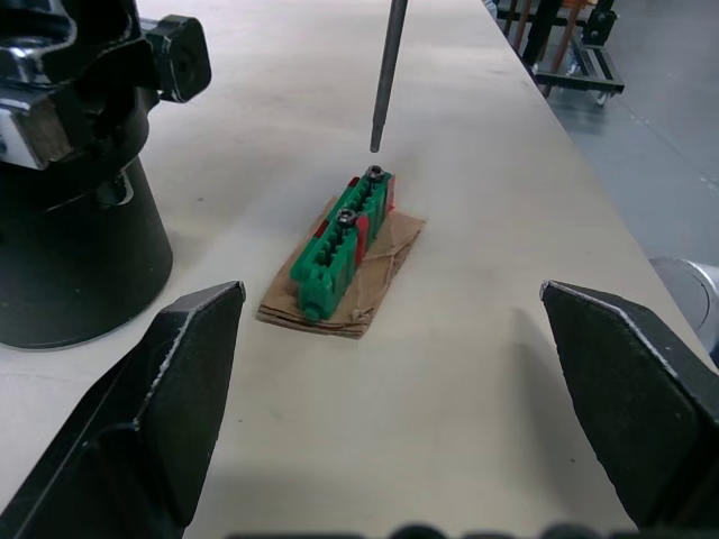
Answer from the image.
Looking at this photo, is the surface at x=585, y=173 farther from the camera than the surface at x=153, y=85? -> yes
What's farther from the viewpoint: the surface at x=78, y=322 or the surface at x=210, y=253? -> the surface at x=210, y=253
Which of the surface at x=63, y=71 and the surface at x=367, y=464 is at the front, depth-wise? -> the surface at x=63, y=71
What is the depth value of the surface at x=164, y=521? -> 6.3 centimeters
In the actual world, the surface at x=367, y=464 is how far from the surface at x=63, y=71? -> 8.0 centimeters
